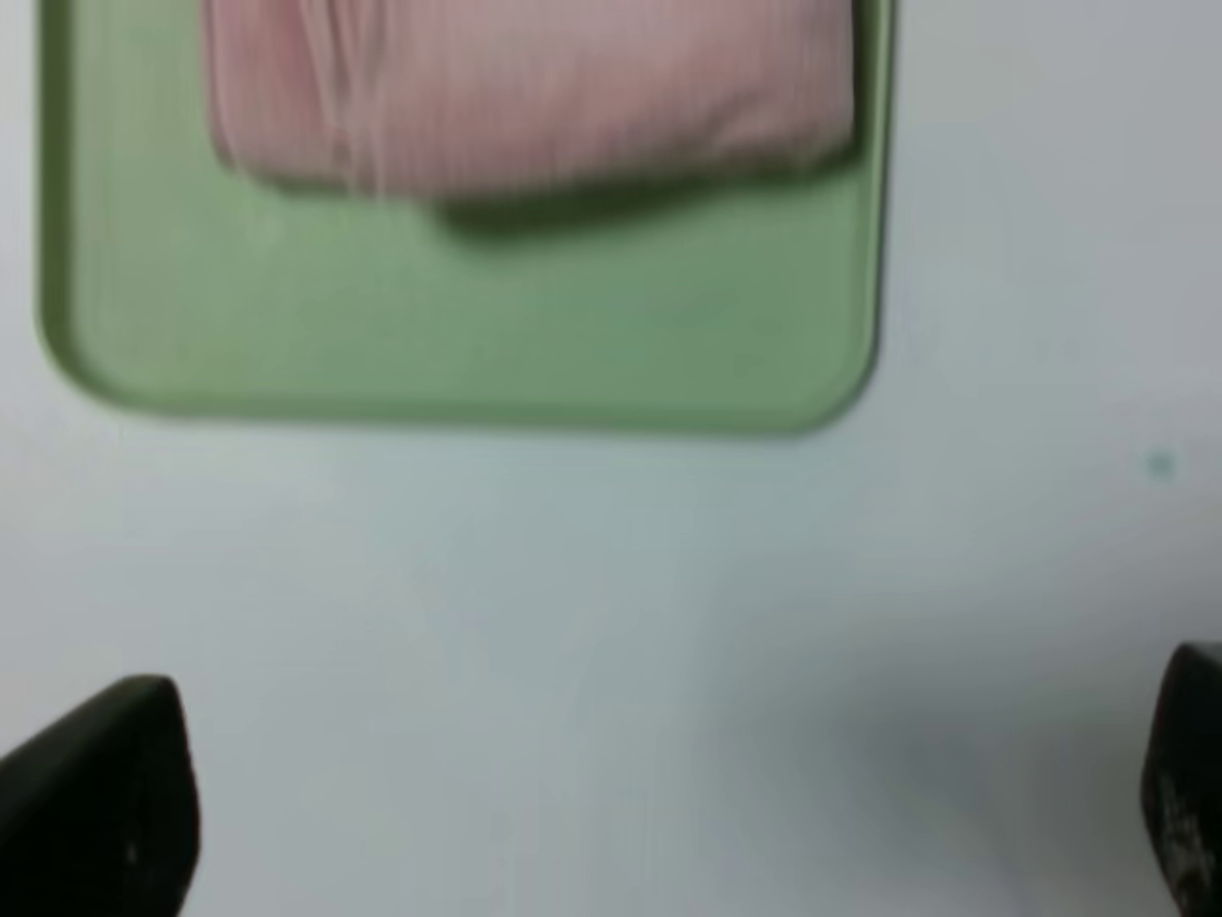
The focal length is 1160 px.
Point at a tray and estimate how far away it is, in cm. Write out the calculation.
Position in the image: (459, 337)
Edges: (39, 216), (883, 216)
Size in pixels = 883 − 39 = 844 px
True size ≈ 27.4 cm
Distance = focal length × true size ÷ size in pixels = 1160 × 27.4 ÷ 844 = 37.7 cm
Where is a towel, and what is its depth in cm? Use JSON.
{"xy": [535, 85], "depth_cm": 31.4}
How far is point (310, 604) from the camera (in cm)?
39.3
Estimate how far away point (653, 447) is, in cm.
38.5
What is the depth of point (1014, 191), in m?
0.376
